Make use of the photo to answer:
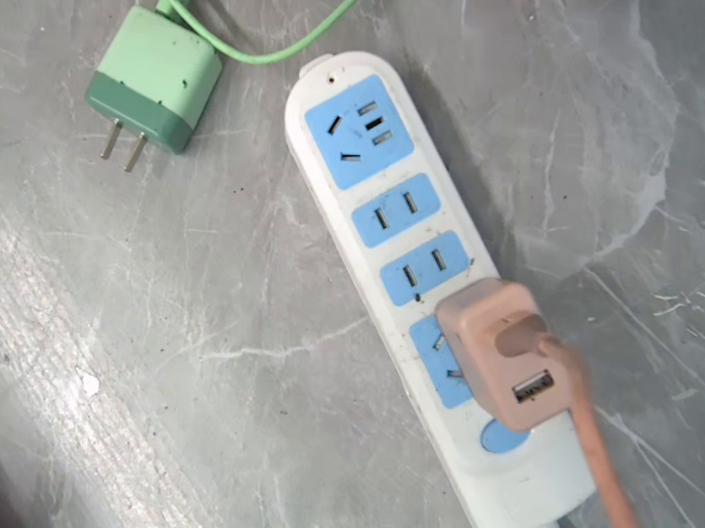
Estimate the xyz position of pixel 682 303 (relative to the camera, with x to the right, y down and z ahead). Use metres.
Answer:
(0.144, 0.016, 0.258)

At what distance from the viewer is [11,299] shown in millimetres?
251

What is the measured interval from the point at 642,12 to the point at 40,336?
11.98 inches

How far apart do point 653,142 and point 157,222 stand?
0.225 m

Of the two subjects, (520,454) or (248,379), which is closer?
(520,454)

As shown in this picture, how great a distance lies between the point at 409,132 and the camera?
0.753ft

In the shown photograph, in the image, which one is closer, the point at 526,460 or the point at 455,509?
the point at 526,460

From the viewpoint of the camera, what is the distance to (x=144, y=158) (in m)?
0.255

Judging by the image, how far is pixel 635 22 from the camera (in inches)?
10.33

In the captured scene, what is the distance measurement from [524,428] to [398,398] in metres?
0.081

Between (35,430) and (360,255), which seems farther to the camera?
(35,430)

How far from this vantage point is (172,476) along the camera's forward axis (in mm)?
249

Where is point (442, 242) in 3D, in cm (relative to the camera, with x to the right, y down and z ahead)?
(3.5, -0.8, 22.7)

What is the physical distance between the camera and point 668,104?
0.261 metres

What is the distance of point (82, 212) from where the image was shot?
25.3 centimetres

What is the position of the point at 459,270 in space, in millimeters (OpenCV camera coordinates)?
(41, 2, 226)

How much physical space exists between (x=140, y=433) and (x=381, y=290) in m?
0.125

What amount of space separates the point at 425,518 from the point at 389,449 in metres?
0.031

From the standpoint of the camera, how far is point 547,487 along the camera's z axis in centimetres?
22.3

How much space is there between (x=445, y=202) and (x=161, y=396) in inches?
5.78

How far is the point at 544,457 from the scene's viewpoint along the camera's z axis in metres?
0.223
